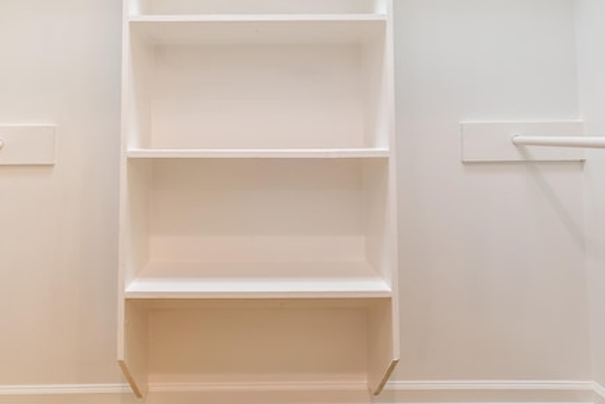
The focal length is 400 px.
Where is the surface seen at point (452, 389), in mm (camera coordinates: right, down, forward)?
(524, 665, 1490)

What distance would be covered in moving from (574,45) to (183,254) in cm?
161

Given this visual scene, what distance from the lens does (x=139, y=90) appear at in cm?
127

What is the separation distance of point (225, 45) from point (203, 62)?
0.34 ft

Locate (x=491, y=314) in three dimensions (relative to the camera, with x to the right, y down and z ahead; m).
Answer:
(0.67, 0.40, 1.52)

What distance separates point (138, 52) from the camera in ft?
4.08

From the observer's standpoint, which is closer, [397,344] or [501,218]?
[397,344]

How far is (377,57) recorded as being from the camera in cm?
130

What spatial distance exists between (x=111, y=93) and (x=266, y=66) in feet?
1.87

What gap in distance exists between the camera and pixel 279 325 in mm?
1469

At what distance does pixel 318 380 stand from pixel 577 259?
102 cm

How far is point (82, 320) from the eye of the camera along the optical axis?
1367 millimetres

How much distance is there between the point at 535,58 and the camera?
154cm

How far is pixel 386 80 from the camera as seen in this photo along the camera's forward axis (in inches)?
48.0

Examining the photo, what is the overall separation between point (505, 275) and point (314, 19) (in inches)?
43.8

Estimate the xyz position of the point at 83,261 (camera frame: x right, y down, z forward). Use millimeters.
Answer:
(-785, 210, 1367)

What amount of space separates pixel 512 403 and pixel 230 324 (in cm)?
104

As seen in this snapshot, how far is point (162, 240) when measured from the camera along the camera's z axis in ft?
4.63

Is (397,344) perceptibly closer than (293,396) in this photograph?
Yes

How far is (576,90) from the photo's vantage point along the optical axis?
1.55 metres
